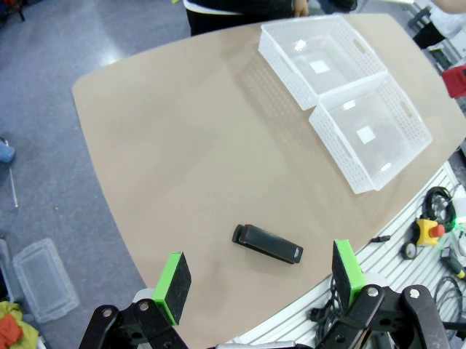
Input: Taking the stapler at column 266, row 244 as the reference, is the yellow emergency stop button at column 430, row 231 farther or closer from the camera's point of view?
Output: farther
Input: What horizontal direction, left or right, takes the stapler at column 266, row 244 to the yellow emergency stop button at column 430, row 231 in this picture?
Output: right
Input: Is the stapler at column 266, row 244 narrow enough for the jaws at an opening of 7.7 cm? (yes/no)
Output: Yes.
